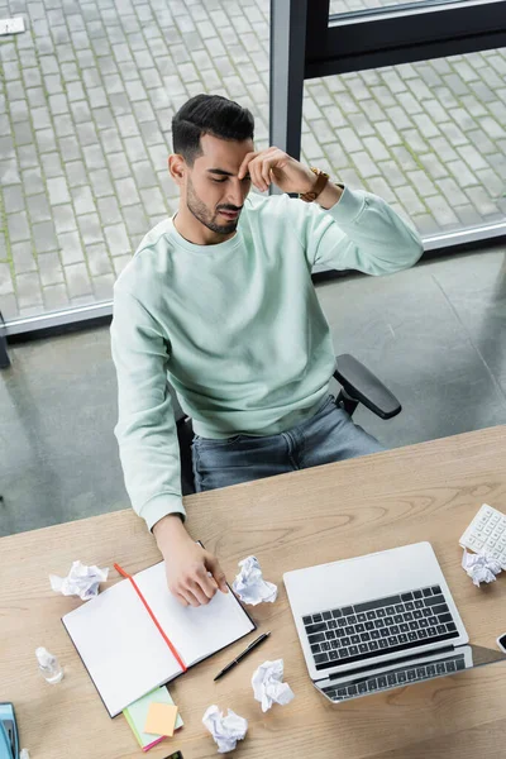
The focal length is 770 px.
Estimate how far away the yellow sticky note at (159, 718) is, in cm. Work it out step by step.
Endpoints: (162, 703), (162, 737)
True size ≈ 6.3 cm
Size in the image = 737 − 703 = 34 px
Distance from the camera = focal length × true size / size in the image = 770 × 6.3 / 34 = 142.7 cm
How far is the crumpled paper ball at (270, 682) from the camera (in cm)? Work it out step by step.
Endpoints: (266, 661), (281, 705)
True size ≈ 8.7 cm
Size in the image = √((281 − 266)² + (705 − 661)²) = 46 px
Distance from the camera = focal length × true size / size in the image = 770 × 8.7 / 46 = 145.6 cm
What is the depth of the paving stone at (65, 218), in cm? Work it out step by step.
Endpoints: (61, 204), (66, 232)
True size ≈ 11.6 cm
Size in the image = √((66 − 61)² + (232 − 204)²) = 28 px
Distance from the camera = focal length × true size / size in the image = 770 × 11.6 / 28 = 319.0 cm
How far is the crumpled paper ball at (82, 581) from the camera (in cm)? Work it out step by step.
Endpoints: (49, 576), (99, 589)
True size ≈ 10.4 cm
Size in the image = √((99 − 49)² + (589 − 576)²) = 52 px
Distance from the camera = focal length × true size / size in the image = 770 × 10.4 / 52 = 154.0 cm
